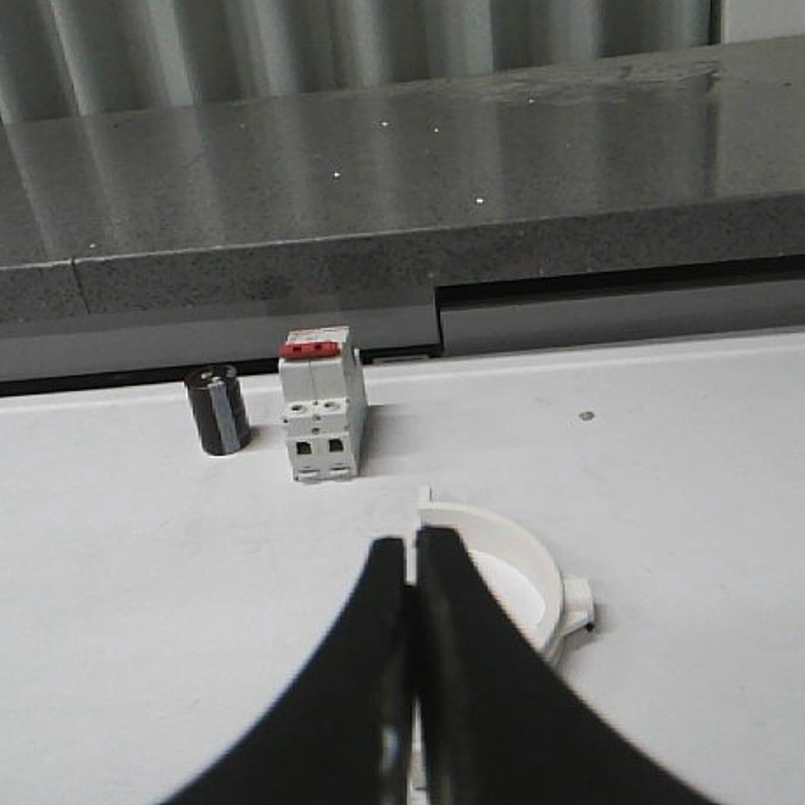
**How far left or right should I steer the arm to line up with the black cylinder?
a) left by 0.12 metres
b) right by 0.12 metres**
a

**How far away from the fingertips is the red switch?
a) 0.63 metres
b) 1.17 metres
c) 0.34 metres
d) 0.19 metres**
c

**Determine the axial distance between the fingertips and the black cylinder.
a) 0.36 metres
b) 0.08 metres
c) 0.74 metres
d) 0.17 metres**
a

